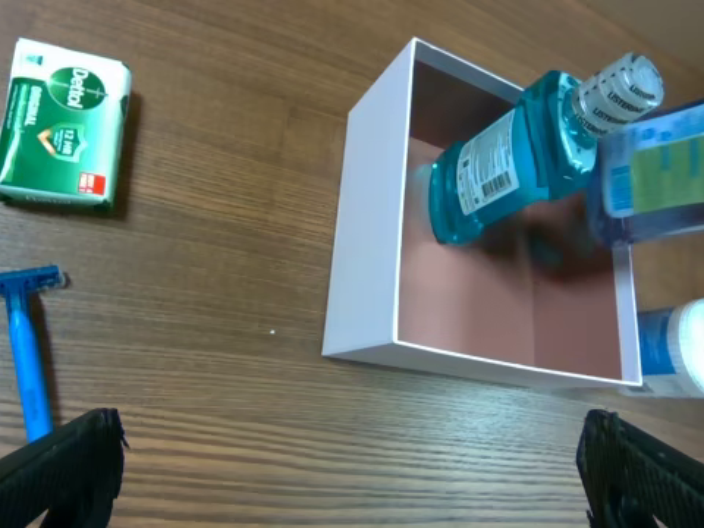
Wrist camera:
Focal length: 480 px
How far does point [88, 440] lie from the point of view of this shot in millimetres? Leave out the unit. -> 84
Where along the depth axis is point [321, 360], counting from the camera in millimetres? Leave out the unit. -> 312
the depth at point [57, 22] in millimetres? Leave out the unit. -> 291
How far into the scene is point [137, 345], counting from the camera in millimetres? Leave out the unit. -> 266
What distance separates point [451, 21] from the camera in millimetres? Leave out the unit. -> 454
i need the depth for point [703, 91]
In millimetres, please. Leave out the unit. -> 653
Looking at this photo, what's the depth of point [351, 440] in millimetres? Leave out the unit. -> 307
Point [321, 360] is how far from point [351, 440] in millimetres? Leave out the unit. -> 55
